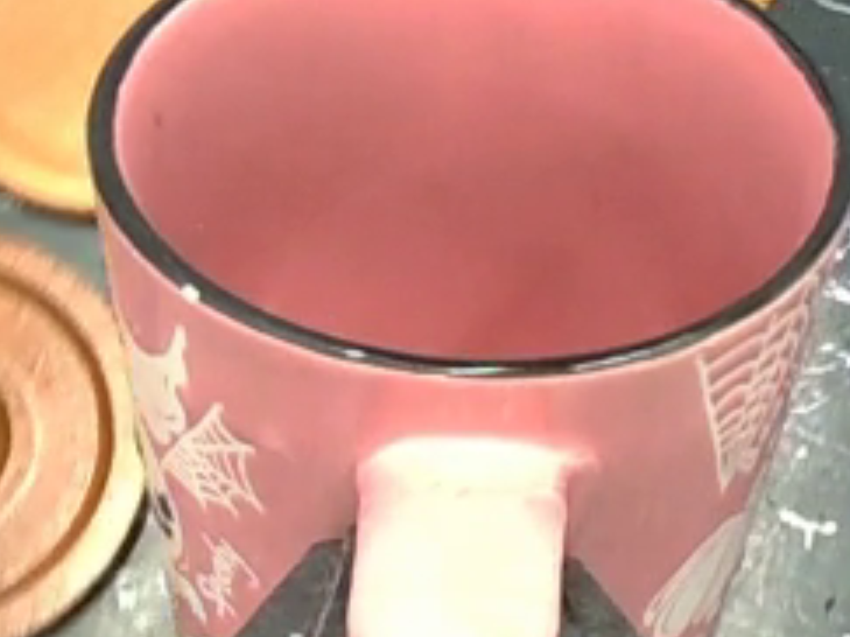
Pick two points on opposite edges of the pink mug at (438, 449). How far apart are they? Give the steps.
Physical size ≈ 7.5 cm
Edge pixels: (130, 352), (744, 546)
Size in pixels = √((744 − 130)² + (546 − 352)²) = 644 px
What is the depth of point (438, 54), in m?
0.18
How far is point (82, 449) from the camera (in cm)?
33.4
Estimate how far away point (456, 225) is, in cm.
19.9
